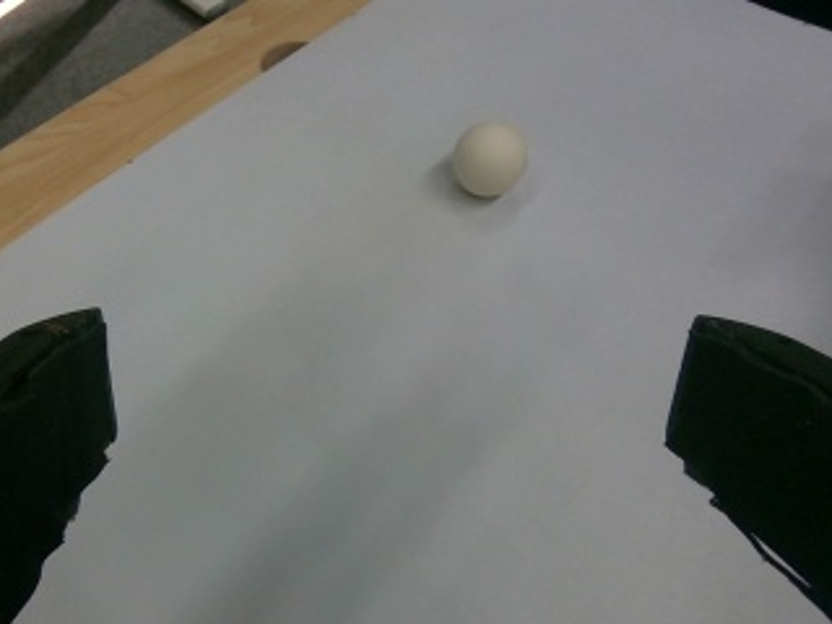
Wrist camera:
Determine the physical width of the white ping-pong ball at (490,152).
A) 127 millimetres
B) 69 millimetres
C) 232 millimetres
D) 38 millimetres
D
